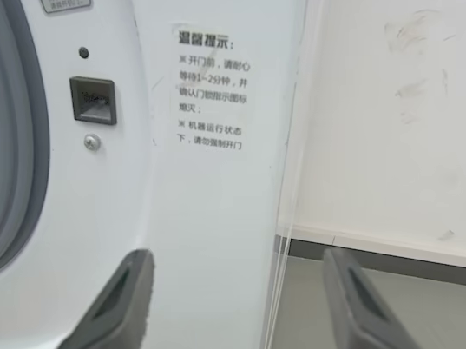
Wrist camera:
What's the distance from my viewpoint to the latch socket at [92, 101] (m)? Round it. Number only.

0.21

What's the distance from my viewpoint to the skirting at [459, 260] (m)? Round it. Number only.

0.82

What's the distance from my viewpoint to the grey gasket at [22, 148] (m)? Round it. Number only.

0.23

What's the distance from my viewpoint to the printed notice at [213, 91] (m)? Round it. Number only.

0.18

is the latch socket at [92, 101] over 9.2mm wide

yes

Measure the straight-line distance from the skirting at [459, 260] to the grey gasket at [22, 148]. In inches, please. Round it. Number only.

32

